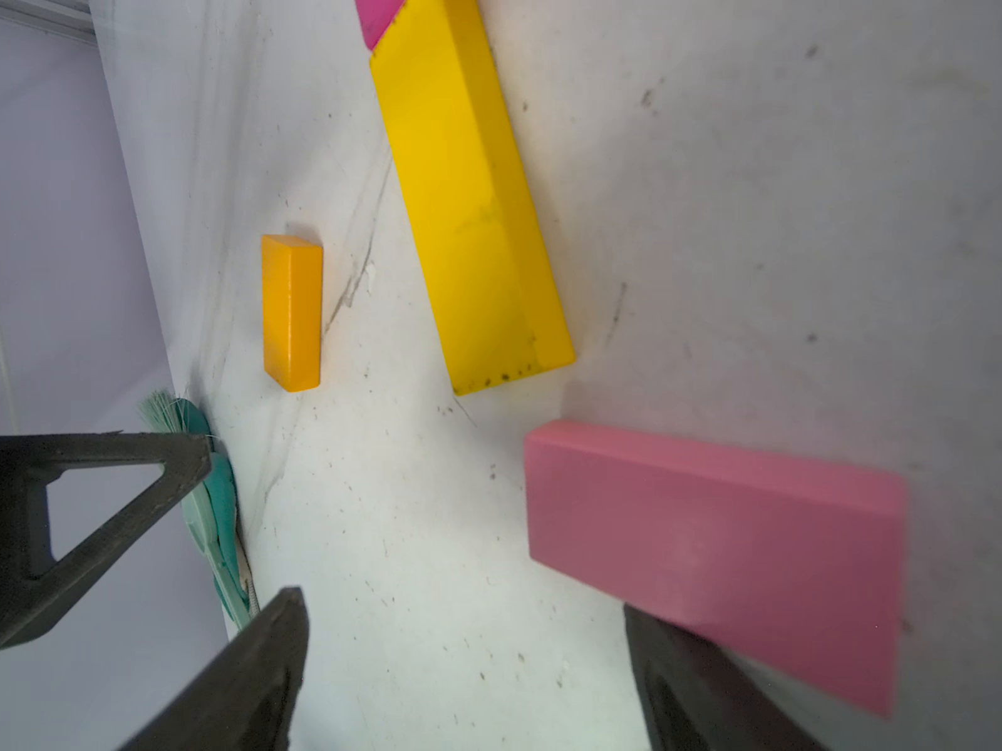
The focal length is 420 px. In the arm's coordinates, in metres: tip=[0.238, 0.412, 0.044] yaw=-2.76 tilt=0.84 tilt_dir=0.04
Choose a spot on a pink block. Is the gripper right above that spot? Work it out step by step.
Pink block: pixel (716, 559)
Spot straight below the gripper: (547, 548)
Error right in the picture ≈ 0.042 m
Error up in the picture ≈ 0.025 m (measured in the arm's xy plane; from this camera angle, the point appears below the landing spot)
Picture right, in the arm's axes = (cos(yaw), sin(yaw)) = (cos(-2.76), sin(-2.76)) = (-0.928, -0.372)
Picture up, in the arm's axes = (-sin(yaw), cos(yaw)) = (0.372, -0.928)
Move = error right · picture right + error up · picture up = 0.042 · (-0.928, -0.372) + 0.025 · (0.372, -0.928) = (-0.030, -0.039) m
Target = tip + move = (0.238, 0.412) + (-0.030, -0.039) = (0.208, 0.373) m
Distance to move = √((-0.030)² + (-0.039)²) = 0.049 m
Lined up (within 0.02 m)? 0.049 ≥ 0.02, so no
